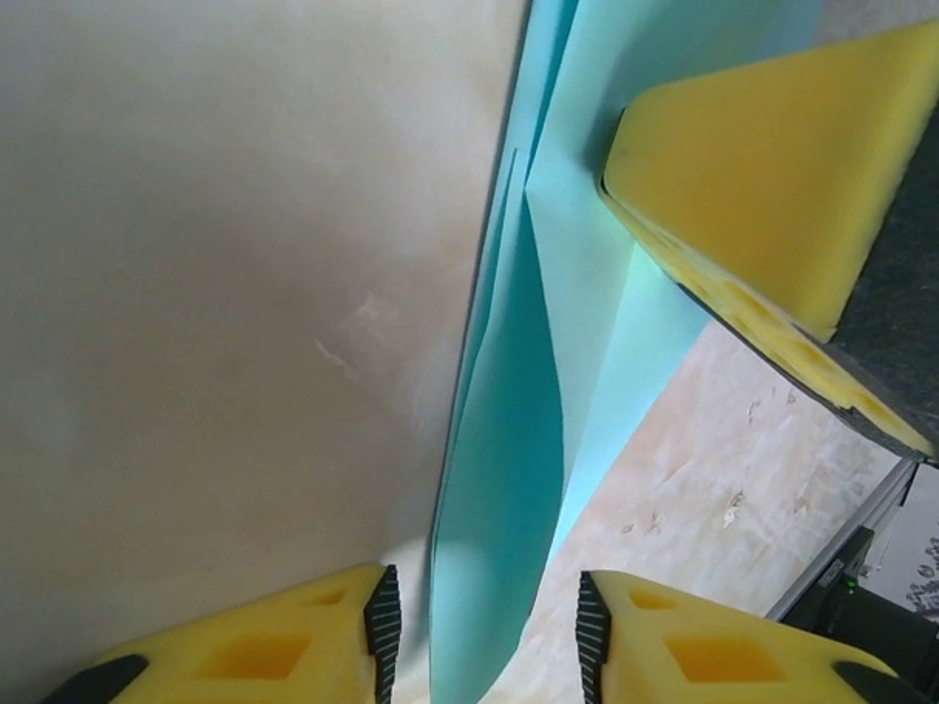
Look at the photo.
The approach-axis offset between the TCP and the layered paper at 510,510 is 16 mm.
